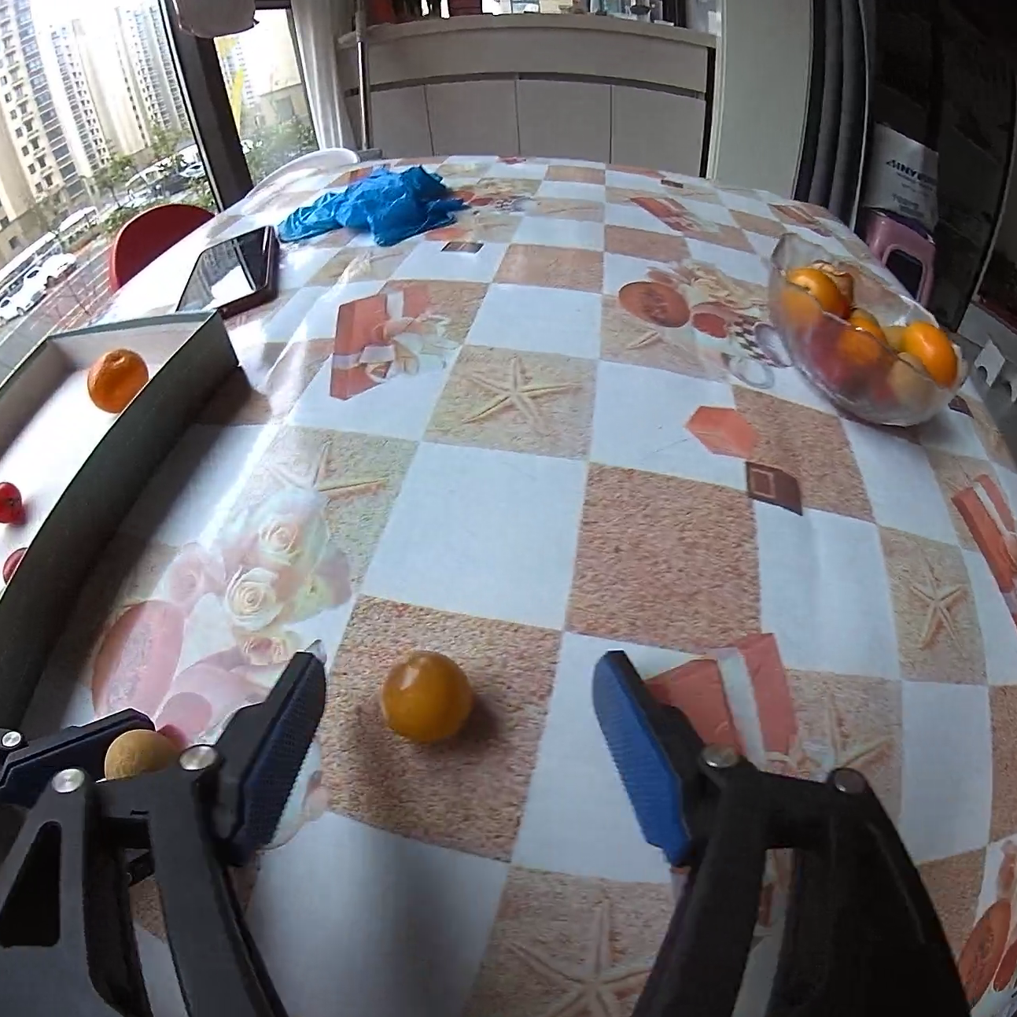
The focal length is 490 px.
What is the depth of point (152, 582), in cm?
15.8
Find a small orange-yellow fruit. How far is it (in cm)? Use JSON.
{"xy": [426, 695], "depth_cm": 10.9}
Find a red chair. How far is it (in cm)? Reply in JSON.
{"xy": [154, 229], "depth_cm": 71.0}
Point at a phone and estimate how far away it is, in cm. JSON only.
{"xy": [233, 267], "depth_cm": 30.5}
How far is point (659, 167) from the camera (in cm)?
107.3
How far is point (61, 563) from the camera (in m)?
0.147
